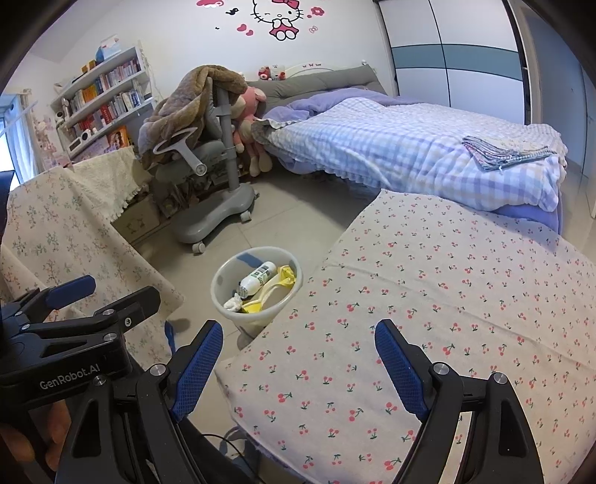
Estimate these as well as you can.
What is the depth value of the spot at (411, 235)? I need it in cm.
40.2
How far is the spot at (152, 254) to the spot at (180, 173)? I need it in cm.
60.9
Say whether the spot at (381, 424) sits closer to the lens than the spot at (209, 277) does.
yes
From the viewpoint of this shot, is the spot at (180, 173) under 40 cm away?
no
does the camera sit more than 57 cm from the spot at (152, 254)
yes
What's the camera depth reading for the spot at (476, 149)? I need it in cm.
40.2
In this picture, how far from the camera is the spot at (121, 331)? I need it in cm.
7.8
